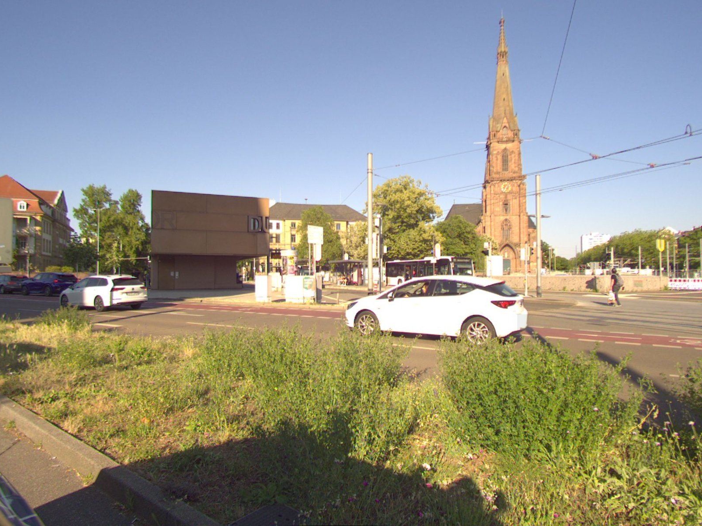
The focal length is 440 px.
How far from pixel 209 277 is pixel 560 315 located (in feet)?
109

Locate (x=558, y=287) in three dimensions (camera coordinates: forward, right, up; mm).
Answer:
(39957, 18614, -2152)

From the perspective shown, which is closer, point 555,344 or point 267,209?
point 555,344

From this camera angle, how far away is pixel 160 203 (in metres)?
32.9

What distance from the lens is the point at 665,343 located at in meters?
9.65

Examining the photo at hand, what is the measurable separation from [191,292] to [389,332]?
29175 mm

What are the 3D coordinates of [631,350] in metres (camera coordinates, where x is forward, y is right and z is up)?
(8.82, 5.54, -1.68)

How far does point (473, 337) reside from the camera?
9.02 meters

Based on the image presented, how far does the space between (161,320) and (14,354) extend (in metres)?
8.08

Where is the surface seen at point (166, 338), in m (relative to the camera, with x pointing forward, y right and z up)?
(10.50, -4.48, -1.76)

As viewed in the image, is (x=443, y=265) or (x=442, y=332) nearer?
(x=442, y=332)

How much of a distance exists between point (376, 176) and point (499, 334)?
14106 millimetres

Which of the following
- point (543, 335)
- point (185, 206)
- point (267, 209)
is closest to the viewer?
point (543, 335)

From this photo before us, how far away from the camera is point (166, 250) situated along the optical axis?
33075 millimetres

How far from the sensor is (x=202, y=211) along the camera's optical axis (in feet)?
112

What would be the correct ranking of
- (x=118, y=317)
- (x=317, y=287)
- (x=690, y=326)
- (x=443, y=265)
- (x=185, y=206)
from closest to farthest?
(x=690, y=326) → (x=118, y=317) → (x=317, y=287) → (x=185, y=206) → (x=443, y=265)

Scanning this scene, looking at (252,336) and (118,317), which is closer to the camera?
(252,336)

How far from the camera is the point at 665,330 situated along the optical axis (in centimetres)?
1208

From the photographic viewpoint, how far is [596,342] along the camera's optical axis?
965 cm

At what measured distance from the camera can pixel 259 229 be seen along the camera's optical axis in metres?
36.1

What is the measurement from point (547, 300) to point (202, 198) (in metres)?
30.6

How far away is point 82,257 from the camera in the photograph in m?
43.6

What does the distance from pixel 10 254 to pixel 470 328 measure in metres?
11.2
